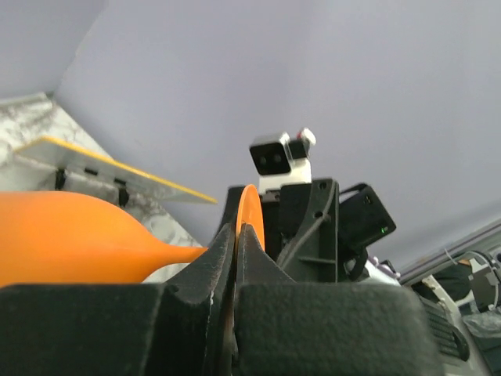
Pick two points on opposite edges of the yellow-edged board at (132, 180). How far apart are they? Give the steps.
Real size ≈ 34.1 cm
Edge pixels: (28, 143), (193, 202)
Size in pixels = √((193 − 28)² + (202 − 143)²) = 175 px
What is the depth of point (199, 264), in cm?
9.3
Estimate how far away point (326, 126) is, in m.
0.74
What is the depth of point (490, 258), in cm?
73.9
